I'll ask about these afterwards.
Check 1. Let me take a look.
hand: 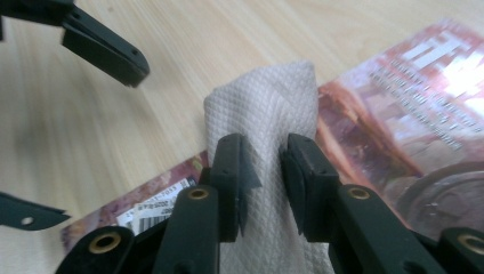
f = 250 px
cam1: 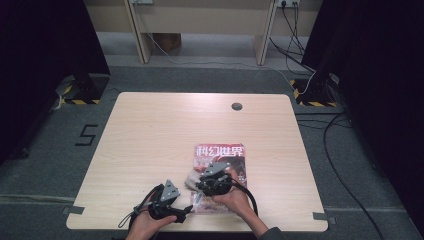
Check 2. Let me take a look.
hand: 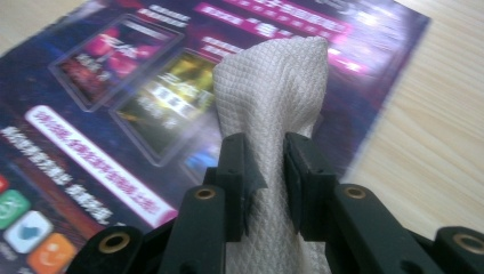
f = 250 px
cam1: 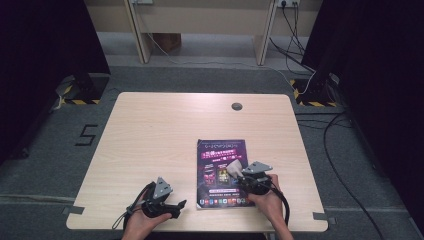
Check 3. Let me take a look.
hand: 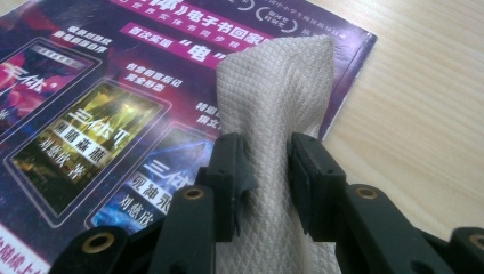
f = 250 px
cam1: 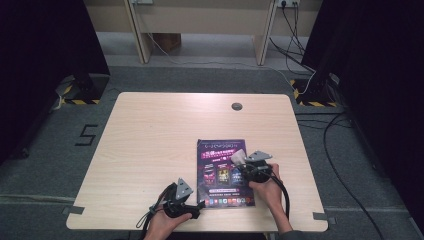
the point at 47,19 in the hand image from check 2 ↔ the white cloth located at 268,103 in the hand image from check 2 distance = 0.173 m
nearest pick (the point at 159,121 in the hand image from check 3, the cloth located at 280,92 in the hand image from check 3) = the cloth located at 280,92 in the hand image from check 3
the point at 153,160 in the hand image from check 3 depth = 0.114 m
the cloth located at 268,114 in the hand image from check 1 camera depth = 0.091 m
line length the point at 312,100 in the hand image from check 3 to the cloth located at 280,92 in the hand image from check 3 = 0.017 m
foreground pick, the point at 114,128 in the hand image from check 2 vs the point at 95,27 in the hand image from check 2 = the point at 114,128 in the hand image from check 2
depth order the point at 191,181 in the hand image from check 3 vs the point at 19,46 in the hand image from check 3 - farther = the point at 19,46 in the hand image from check 3
